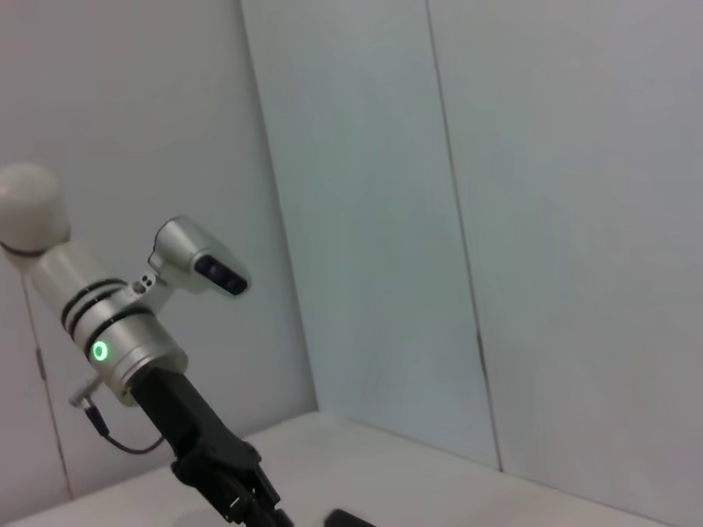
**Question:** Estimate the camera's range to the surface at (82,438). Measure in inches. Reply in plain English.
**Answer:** 36.8 inches, roughly.

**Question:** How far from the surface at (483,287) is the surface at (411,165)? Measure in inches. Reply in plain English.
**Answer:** About 6.7 inches.

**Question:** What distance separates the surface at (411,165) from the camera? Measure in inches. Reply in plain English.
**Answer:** About 30.7 inches.

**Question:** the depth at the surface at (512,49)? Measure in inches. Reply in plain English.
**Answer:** That's 24.6 inches.

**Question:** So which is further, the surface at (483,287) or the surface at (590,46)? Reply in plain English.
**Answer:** The surface at (483,287).

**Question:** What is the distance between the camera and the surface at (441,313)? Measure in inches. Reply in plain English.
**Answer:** Estimated at 31.0 inches.

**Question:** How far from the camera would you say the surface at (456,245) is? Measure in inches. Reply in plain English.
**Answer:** Its depth is about 29.2 inches.

